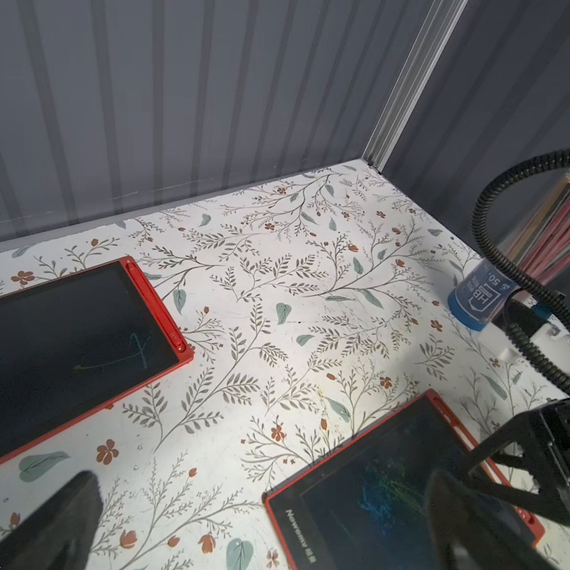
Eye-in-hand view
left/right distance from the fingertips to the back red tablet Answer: 20.5 cm left
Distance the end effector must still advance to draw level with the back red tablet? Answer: 16.3 cm
